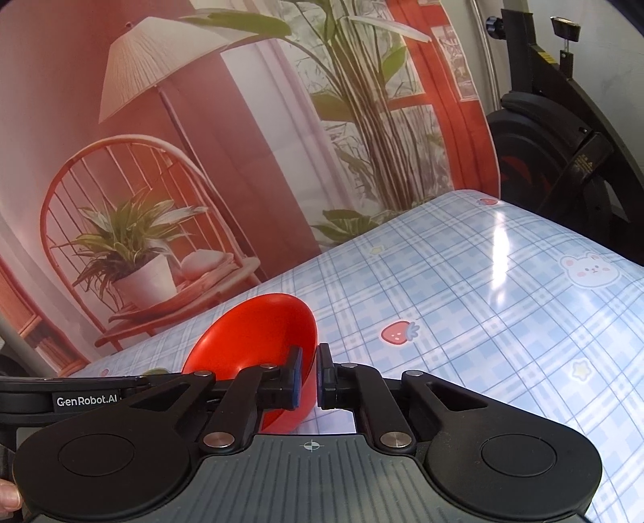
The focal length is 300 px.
depth separation the spot at column 442, row 331 to the spot at column 165, row 301 - 13 in
the spot at column 268, row 55 camera depth - 14 in
sensor-to-spot at column 142, row 117 distance - 15 in
closest to lens, the spot at column 361, row 158 or the spot at column 271, row 504 - The spot at column 271, row 504
the spot at column 457, row 316 distance from lens - 8 in
